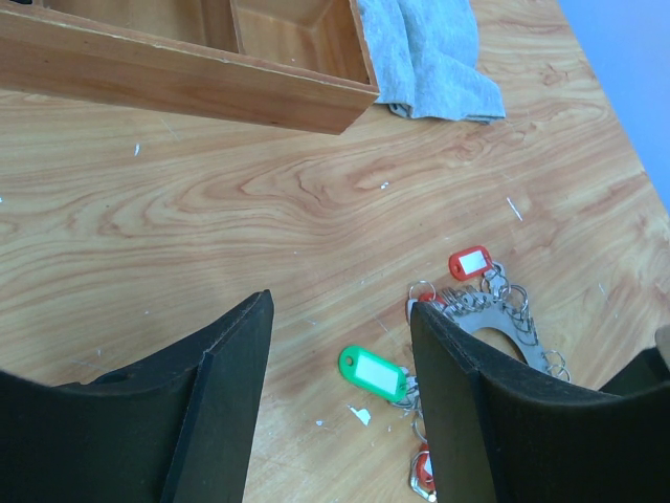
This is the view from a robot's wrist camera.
From the camera's view, does putting your hand on the left side of the red tag located at (x=471, y=262) and pushing move the red tag located at (x=471, y=262) toward the green tag located at (x=363, y=369)?

no

With the camera looking straight north, which compass direction, east or west, leads from the green tag located at (x=363, y=369) toward the red tag located at (x=471, y=262)?

east

